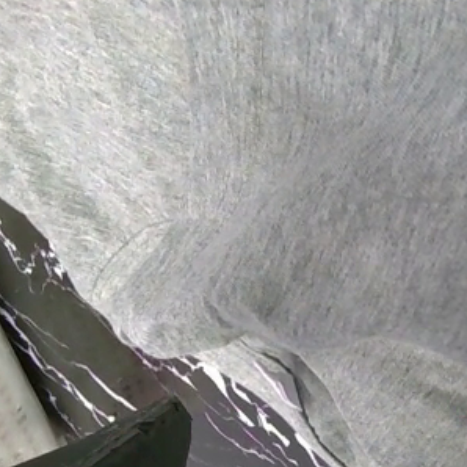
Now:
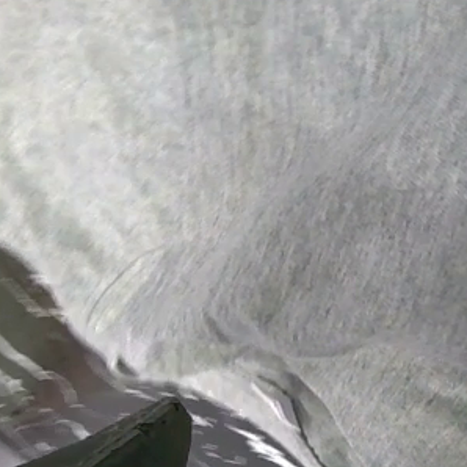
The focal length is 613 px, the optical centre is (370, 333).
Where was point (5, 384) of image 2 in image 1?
[100, 417]
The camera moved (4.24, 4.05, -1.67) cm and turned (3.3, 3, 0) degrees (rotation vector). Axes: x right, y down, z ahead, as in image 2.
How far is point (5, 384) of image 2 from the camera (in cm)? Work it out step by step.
In image 1: (100, 417)
Lens distortion: too large to triangulate
Estimated depth ≈ 37.8 cm
